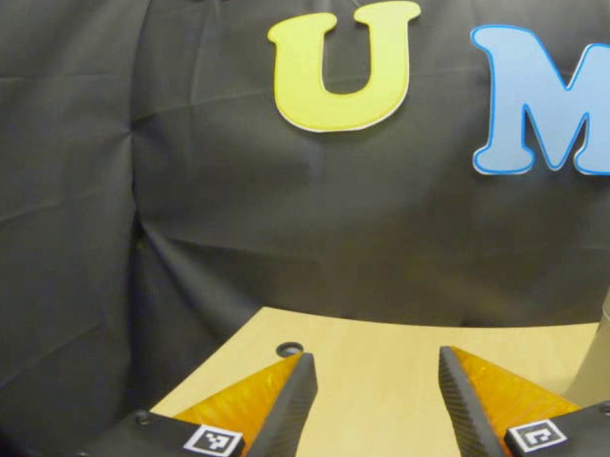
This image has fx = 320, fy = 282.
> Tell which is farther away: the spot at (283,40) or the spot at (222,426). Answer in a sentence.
As for the spot at (283,40) and the spot at (222,426), the farther away is the spot at (283,40).
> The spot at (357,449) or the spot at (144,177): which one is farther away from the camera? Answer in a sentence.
Between the spot at (357,449) and the spot at (144,177), the one lying at greater depth is the spot at (144,177).
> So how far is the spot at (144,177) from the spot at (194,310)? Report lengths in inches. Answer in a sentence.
A straight line from the spot at (144,177) to the spot at (194,310) would be 19.0 in long.
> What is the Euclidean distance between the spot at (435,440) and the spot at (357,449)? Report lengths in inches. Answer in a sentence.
The spot at (435,440) and the spot at (357,449) are 4.5 in apart.
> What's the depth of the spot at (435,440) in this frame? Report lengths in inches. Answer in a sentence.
In this image, the depth of the spot at (435,440) is roughly 13.1 in.
